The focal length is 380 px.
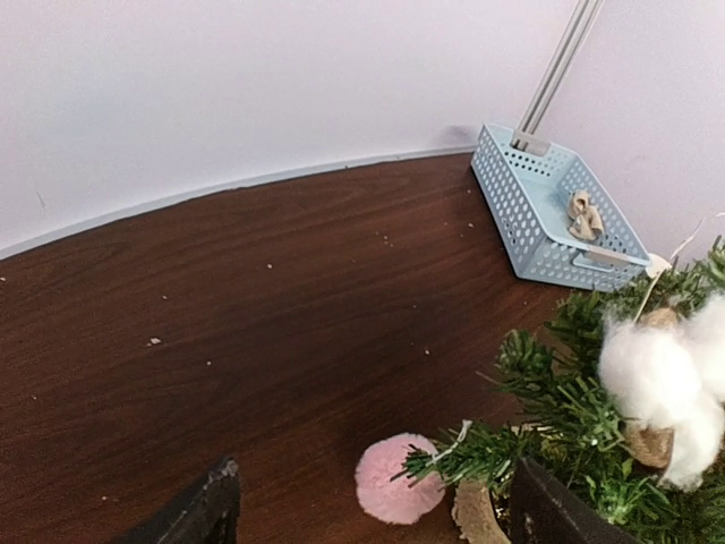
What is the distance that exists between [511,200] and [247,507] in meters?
0.460

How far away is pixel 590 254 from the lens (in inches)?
16.08

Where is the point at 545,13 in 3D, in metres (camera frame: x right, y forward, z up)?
(0.316, 0.526, 0.494)

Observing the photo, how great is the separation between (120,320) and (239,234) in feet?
0.524

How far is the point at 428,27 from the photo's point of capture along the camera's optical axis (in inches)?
17.70

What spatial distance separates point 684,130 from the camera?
494mm

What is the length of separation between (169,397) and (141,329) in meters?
0.073

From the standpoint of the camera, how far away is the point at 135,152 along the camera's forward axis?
14.11 inches

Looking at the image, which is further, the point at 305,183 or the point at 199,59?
the point at 305,183

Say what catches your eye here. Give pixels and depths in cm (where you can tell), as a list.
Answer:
- pink pompom (397, 485)
- pot (476, 516): 23.1 cm

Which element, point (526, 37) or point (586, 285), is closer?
point (586, 285)

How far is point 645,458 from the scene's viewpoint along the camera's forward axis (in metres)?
0.090

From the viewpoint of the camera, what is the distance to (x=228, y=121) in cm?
40.5

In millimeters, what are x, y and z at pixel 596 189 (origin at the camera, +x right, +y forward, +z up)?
(381, 559, 160)

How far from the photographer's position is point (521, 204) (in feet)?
1.487

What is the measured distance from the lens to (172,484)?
22.7 centimetres

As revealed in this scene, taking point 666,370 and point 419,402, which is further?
point 419,402

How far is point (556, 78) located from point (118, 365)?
86.7cm
